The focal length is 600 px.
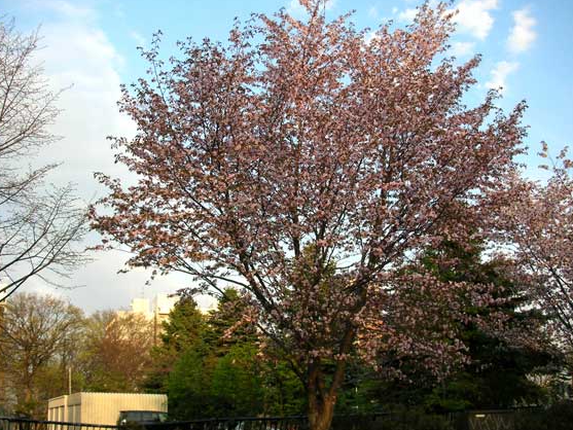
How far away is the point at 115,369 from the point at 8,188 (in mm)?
43095

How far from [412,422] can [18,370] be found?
3857cm

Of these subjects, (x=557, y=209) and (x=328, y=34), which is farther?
(x=557, y=209)

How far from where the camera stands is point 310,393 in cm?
1169

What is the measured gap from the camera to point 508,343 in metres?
20.2

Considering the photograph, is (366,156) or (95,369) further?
(95,369)

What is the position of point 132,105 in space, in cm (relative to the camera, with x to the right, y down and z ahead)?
(-309, -220, 1204)

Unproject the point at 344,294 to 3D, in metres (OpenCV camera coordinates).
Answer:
(1.04, 1.44, 10.88)

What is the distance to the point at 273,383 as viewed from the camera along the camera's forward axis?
27.7m

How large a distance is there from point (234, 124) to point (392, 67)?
354cm

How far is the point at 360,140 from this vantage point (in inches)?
440

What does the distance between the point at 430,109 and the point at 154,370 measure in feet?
124

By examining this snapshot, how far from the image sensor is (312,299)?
34.6 feet

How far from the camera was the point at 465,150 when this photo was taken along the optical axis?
1138cm

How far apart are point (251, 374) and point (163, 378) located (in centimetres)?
1819

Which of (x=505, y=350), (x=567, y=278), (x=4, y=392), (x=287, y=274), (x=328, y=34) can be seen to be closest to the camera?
(x=287, y=274)

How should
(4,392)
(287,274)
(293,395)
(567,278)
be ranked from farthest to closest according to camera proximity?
1. (4,392)
2. (293,395)
3. (567,278)
4. (287,274)

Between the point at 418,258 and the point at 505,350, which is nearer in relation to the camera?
the point at 418,258

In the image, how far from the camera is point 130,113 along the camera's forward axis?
11982 mm

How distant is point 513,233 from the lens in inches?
741

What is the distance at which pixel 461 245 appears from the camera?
12.0 metres

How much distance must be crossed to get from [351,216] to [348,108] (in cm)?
215

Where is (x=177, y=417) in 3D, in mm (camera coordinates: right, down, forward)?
(-4959, 9193, 27123)
